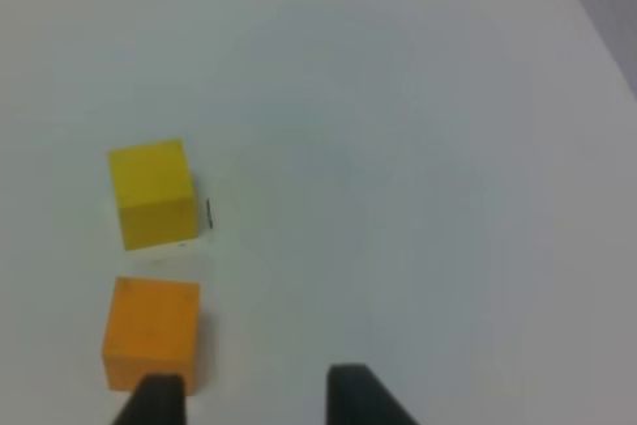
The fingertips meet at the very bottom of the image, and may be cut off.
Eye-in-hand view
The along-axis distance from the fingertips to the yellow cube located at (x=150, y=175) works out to 29.2 centimetres.
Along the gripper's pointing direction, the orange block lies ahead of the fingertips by 22.2 centimetres.
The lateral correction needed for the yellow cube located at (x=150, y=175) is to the left.
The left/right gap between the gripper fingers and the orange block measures 2.7 centimetres left.
